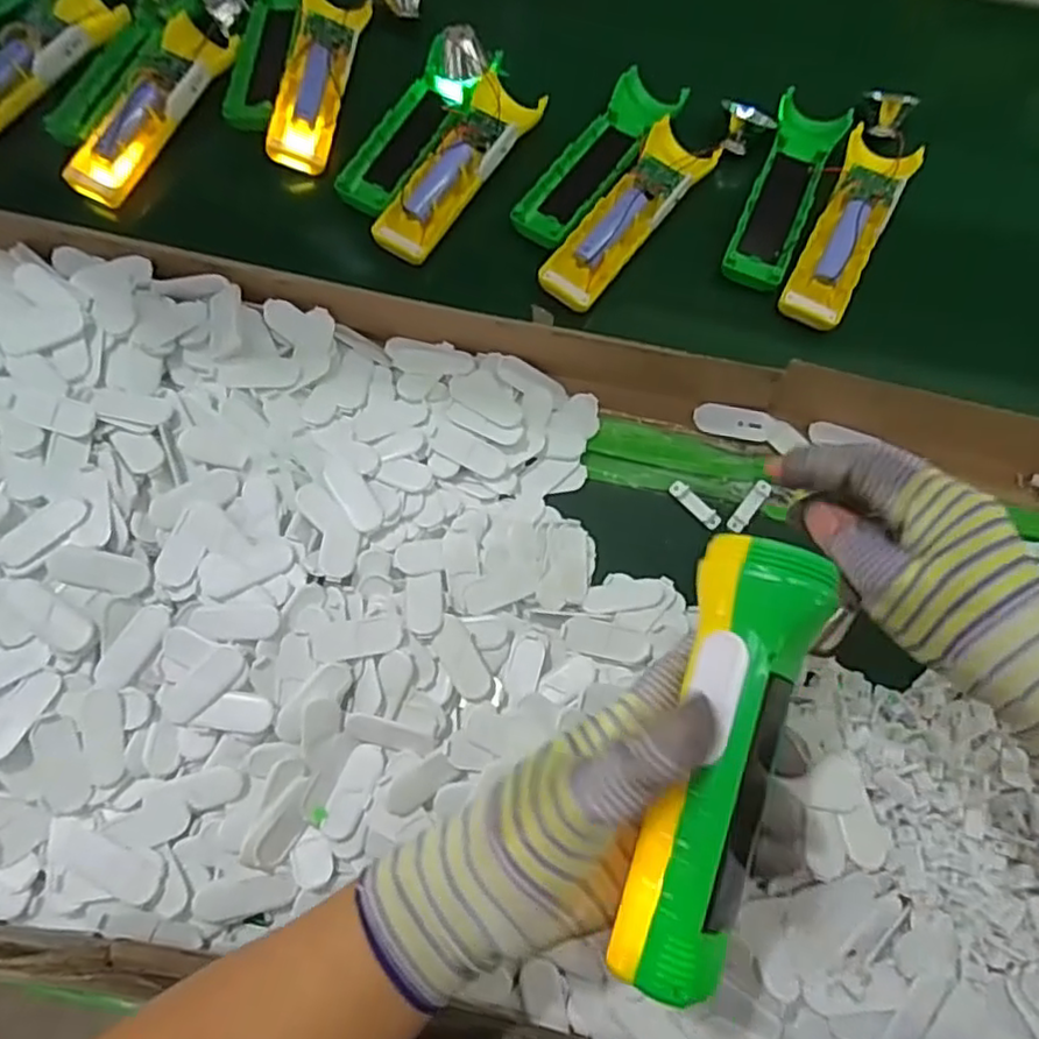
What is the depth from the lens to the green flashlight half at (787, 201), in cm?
53.1
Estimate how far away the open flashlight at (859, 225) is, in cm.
51.9
